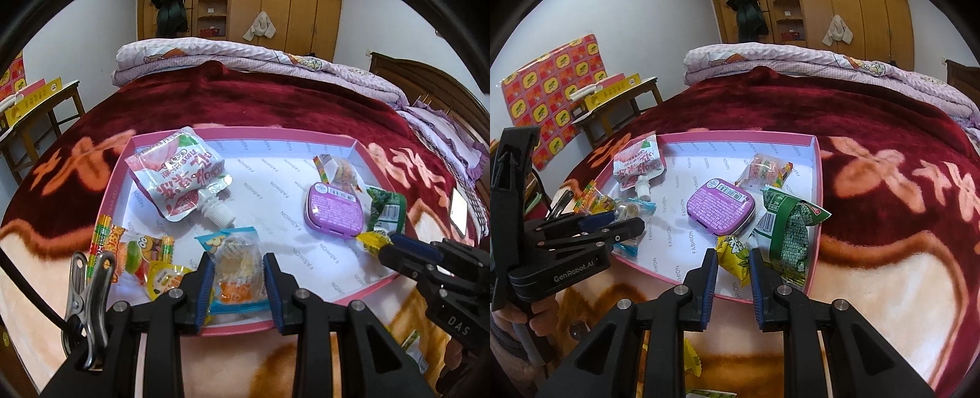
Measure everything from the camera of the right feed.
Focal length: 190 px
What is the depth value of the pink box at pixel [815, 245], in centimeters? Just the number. 11.4
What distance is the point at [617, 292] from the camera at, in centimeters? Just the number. 14.6
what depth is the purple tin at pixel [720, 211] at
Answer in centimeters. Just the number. 15.9
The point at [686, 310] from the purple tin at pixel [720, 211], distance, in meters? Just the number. 0.099
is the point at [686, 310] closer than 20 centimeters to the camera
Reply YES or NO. YES.
